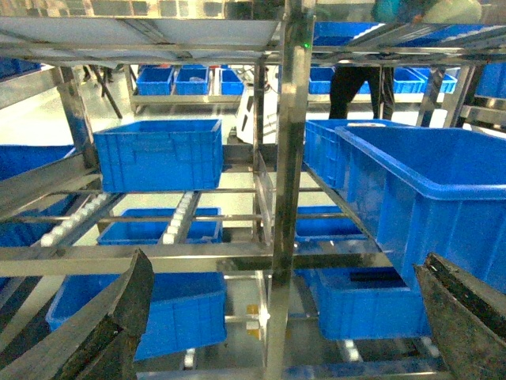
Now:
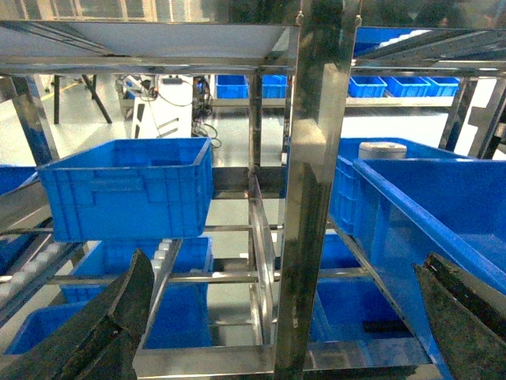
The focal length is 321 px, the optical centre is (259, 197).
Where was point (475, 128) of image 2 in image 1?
[445, 112]
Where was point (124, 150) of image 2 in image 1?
[148, 129]
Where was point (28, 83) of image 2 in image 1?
[73, 72]
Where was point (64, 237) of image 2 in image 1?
[111, 188]
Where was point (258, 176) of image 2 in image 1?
[261, 152]
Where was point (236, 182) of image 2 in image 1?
[242, 158]
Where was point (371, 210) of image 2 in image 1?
[348, 162]
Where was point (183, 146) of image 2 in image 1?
[198, 127]
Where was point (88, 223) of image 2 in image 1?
[130, 177]
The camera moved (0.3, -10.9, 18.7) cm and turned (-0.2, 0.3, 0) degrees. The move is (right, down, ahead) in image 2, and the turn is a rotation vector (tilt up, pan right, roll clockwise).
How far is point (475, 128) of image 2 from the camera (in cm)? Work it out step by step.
Match in image 1: (445, 112)
Lens distortion: small
Corrected for the turn = (445, 112) rotated by (0.2, -0.3, 0) degrees = (443, 111)
Parallax in x = 443 - 475 = -32 px
Pixels from centre = 443 - 259 = 184 px
Depth = (focal length × move right - pixels from centre × move ahead) / parallax = (321 × 0.3 - 184 × 18.7) / (-32) = (96.3 - 3440.8) / (-32) = -3344.5 / (-32) = 104.5 cm
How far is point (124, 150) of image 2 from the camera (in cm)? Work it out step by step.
Match in image 1: (148, 129)
Lens distortion: small
Corrected for the turn = (148, 129) rotated by (0.2, -0.3, 0) degrees = (146, 128)
Parallax in x = 146 - 124 = 22 px
Pixels from centre = 146 - 259 = -113 px
Depth = (focal length × move right - pixels from centre × move ahead) / parallax = (321 × 0.3 - (-113) × 18.7) / 22 = (96.3 - (-2113.1)) / 22 = 2209.4 / 22 = 100.4 cm
